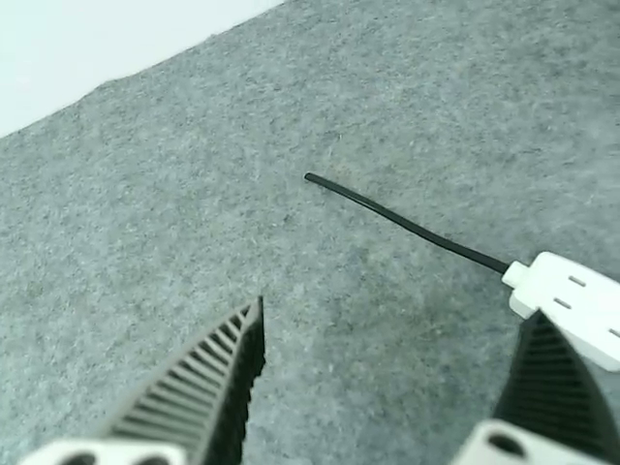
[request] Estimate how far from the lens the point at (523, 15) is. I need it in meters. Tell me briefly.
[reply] It's roughly 0.300 meters from the lens.
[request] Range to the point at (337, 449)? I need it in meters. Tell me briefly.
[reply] Maybe 0.196 meters.
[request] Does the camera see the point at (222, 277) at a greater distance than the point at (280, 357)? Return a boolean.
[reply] true
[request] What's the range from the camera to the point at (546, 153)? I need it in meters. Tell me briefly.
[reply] About 0.241 meters.
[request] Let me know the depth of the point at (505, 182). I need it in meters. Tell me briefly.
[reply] It's about 0.239 meters away.
